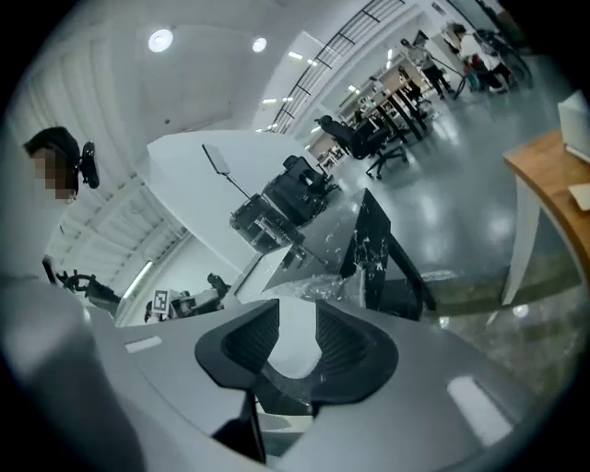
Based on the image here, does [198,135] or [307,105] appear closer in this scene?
[198,135]

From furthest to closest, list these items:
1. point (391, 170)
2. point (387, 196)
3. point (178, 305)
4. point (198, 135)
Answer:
point (198, 135)
point (391, 170)
point (387, 196)
point (178, 305)

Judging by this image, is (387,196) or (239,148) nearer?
(387,196)

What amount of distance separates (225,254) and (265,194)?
1.281 m

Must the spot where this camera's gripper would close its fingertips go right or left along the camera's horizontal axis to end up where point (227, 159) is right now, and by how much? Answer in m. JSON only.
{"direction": "left", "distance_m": 1.356}

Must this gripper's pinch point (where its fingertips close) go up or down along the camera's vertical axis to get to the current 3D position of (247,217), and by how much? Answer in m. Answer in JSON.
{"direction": "up", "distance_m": 0.262}

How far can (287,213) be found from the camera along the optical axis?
2.311 meters

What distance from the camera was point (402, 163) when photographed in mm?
1367

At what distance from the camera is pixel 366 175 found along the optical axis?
2.065m

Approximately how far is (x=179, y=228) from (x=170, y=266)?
1.530 metres

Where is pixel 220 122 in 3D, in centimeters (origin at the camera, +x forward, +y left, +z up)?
(497.9, 351.9, 520.5)

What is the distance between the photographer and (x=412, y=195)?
958 mm

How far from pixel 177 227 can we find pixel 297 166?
3252mm

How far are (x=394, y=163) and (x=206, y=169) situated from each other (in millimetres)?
2919

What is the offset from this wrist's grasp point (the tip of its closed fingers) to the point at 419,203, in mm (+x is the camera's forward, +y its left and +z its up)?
(743, -957, 287)

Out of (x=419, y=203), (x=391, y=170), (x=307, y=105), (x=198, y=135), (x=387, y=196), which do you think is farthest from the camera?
(x=307, y=105)

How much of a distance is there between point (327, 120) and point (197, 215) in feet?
6.587

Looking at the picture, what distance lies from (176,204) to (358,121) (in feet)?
14.070

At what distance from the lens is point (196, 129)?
4.255 m

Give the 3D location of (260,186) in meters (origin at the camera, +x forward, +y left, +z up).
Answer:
(2.513, 0.678, 0.890)

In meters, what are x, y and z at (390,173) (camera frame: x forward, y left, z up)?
(1.461, -1.170, 0.746)

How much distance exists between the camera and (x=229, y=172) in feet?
4.850

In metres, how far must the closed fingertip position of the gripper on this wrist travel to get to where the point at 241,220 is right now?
1.720

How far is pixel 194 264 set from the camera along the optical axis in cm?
381.8

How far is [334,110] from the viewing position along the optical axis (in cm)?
427.5

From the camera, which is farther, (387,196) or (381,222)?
(387,196)

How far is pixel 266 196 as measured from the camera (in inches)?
88.31
